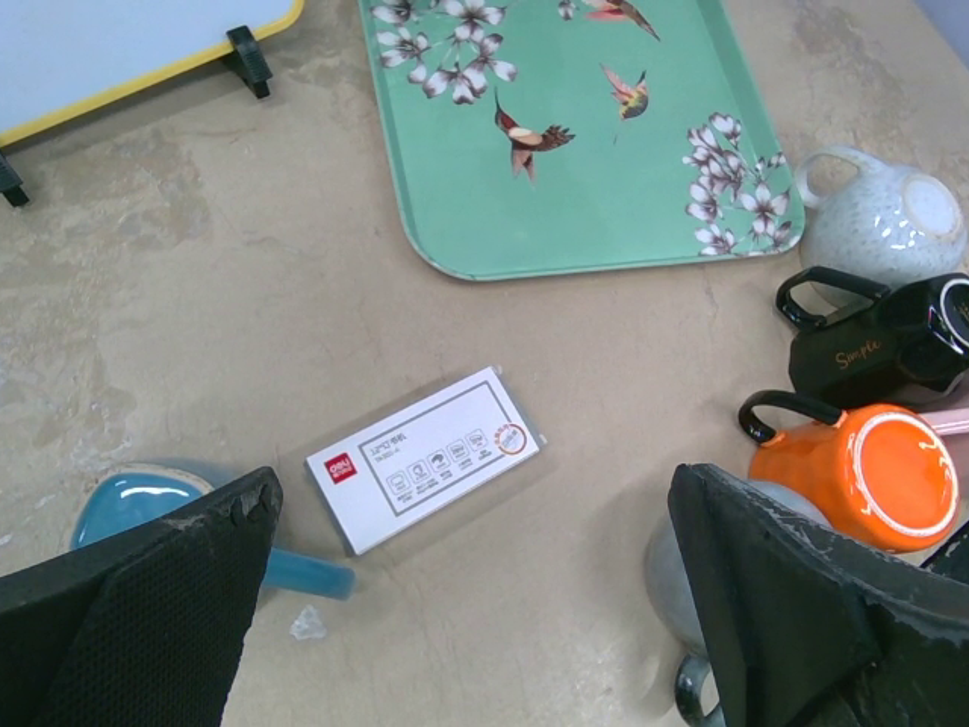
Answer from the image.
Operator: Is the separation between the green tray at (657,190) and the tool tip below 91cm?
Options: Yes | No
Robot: Yes
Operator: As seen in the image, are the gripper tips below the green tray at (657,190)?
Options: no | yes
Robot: yes
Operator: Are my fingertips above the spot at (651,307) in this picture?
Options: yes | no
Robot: no
